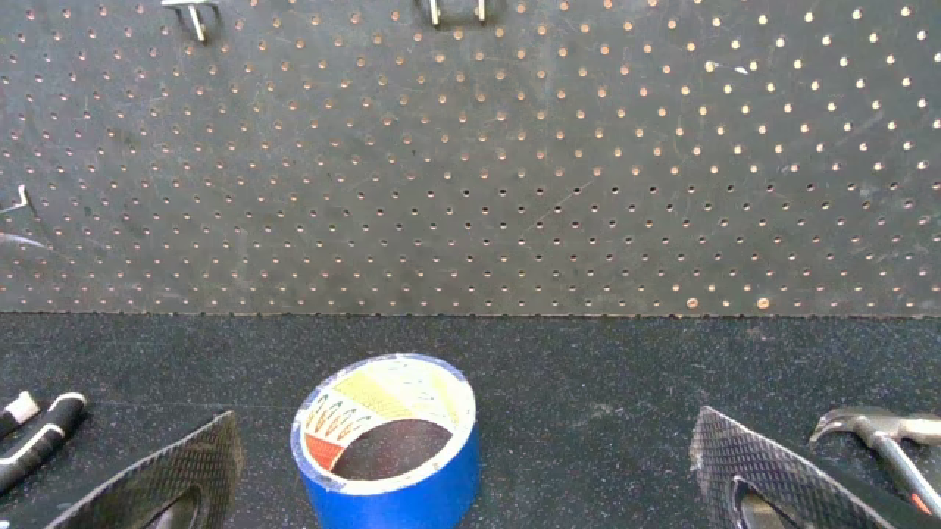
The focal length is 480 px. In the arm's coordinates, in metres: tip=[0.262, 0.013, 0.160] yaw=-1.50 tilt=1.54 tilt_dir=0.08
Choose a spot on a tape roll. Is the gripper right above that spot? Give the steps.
Tape roll: at (385, 440)
Going straight down, the gripper lands: below the picture
Error right in the picture ≈ -0.060 m
Error up in the picture ≈ 0.128 m
Picture right, in the arm's axes = (cos(yaw), sin(yaw)) = (cos(-1.50), sin(-1.50)) = (0.071, -0.997)
Picture up, in the arm's axes = (-sin(yaw), cos(yaw)) = (0.997, 0.071)
Move = error right × picture right + error up × picture up = -0.060 × (0.071, -0.997) + 0.128 × (0.997, 0.071) = (0.123, 0.069) m
Goal = tip + move = (0.262, 0.013) + (0.123, 0.069) = (0.385, 0.082) m
Length of the move = √(0.123² + 0.069²) = 0.141 m
Lined up (within 0.02 m)? 0.141 ≥ 0.02, so no
